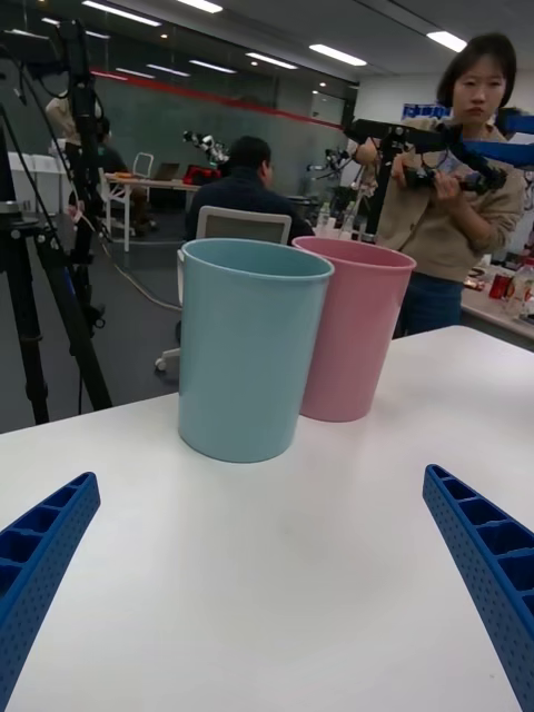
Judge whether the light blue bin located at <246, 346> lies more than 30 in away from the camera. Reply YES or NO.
NO
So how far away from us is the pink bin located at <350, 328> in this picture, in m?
0.514
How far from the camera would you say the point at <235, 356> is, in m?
0.408
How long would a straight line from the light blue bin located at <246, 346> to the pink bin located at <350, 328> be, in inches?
6.5
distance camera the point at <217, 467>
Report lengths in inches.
17.9
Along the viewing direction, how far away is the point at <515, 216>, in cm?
131.4
